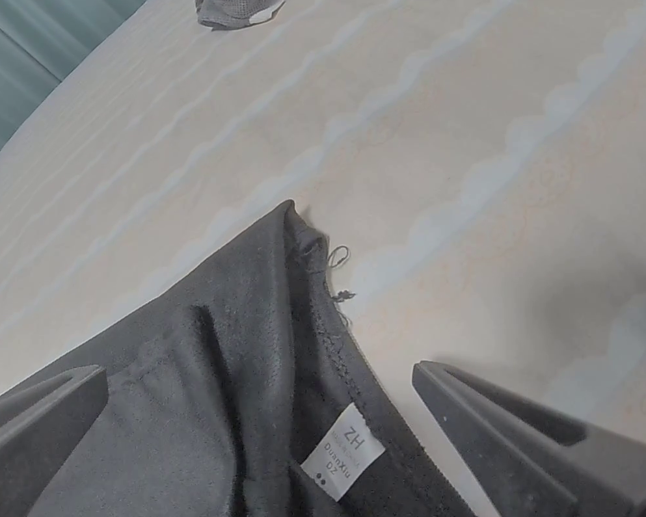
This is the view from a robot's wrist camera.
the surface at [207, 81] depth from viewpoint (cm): 26.9
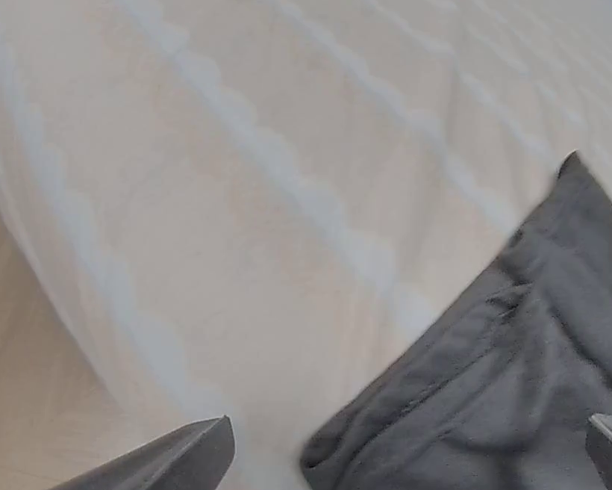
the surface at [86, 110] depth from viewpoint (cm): 15.4
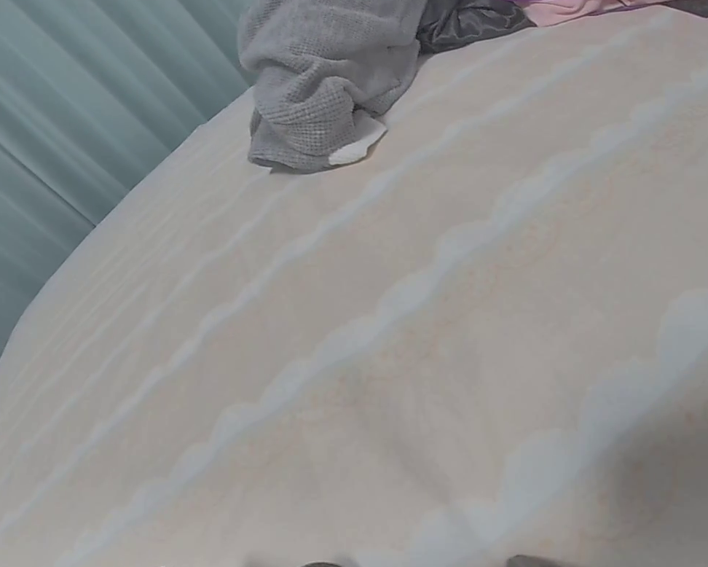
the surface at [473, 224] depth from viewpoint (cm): 14.7
